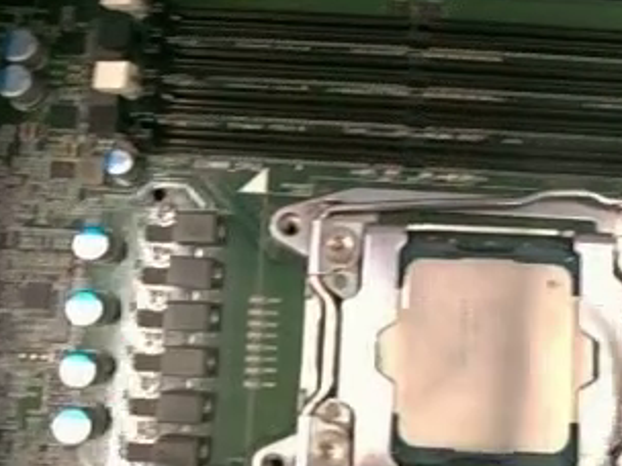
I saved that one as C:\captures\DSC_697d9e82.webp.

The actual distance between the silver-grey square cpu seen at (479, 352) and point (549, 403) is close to 0.8 inches.
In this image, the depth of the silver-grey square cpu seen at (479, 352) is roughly 7.2 inches.
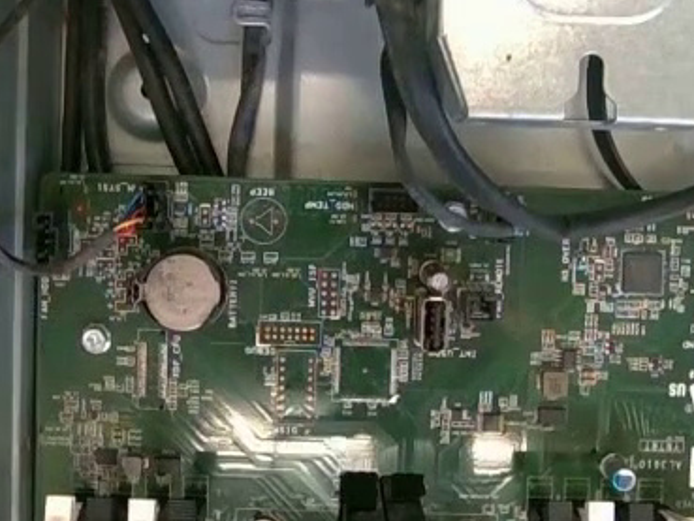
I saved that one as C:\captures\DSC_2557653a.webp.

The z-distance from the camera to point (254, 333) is 7.9 inches.
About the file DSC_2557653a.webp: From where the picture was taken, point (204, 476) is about 8.1 inches away.
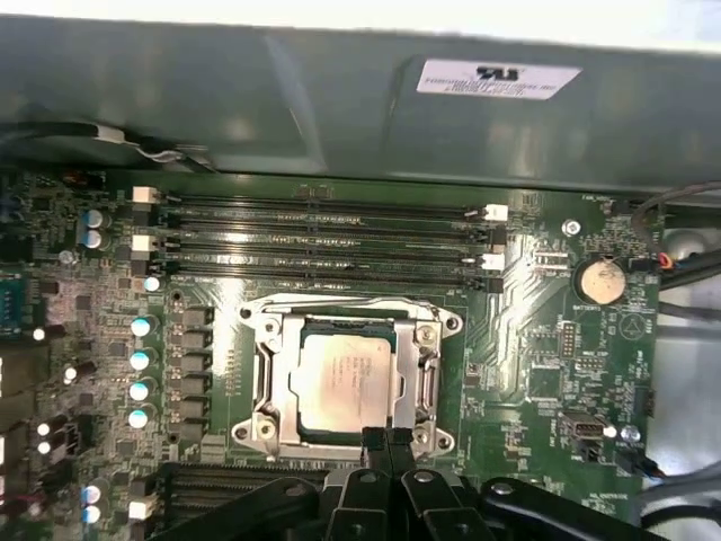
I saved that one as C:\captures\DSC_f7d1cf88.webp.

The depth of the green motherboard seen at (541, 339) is 8.1 inches.
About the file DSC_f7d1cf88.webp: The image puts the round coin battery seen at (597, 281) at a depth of 7.8 inches.
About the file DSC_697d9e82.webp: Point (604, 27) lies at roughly 7.7 inches from the camera.
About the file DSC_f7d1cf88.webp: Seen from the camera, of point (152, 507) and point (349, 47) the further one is point (152, 507).
